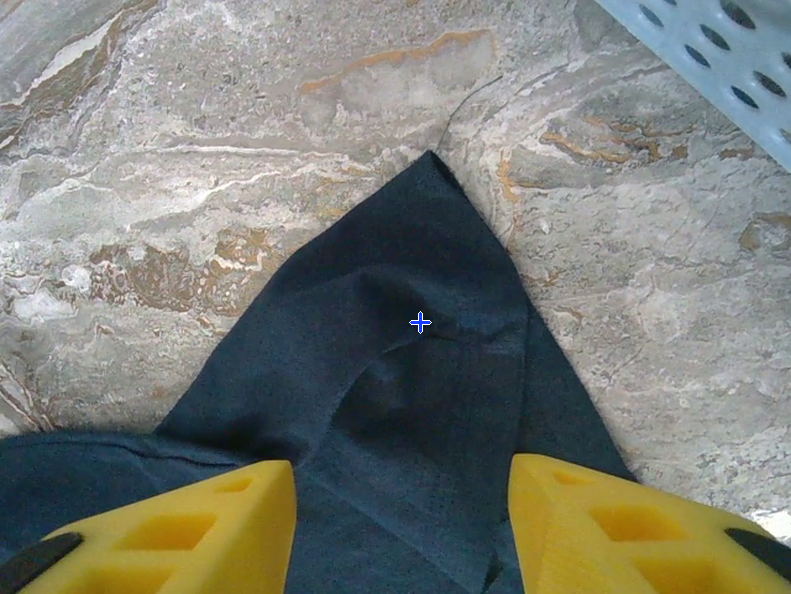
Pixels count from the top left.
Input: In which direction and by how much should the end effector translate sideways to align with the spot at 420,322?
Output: Right by 0.7 centimetres.
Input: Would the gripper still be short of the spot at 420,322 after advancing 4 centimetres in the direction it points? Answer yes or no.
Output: Yes.
